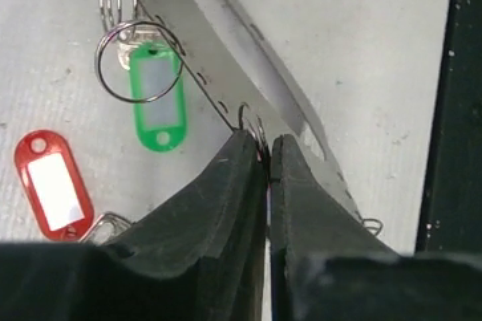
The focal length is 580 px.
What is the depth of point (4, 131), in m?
0.240
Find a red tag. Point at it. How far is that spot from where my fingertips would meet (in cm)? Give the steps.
Where the fingertips would meet: pixel (266, 144), depth ≈ 14.9 cm
Red tag: pixel (44, 165), depth ≈ 24.2 cm
Forward = object depth - fingertip depth = 24.2 - 14.9 = 9.3 cm
Right of the fingertips ≈ -9.7 cm
Down from the fingertips ≈ 2.0 cm
Distance = √(forward² + right² + down²) = √(9.3² + (-9.7)² + 2.0²) = 13.6 cm
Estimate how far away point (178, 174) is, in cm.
25.6
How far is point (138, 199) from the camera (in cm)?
25.1
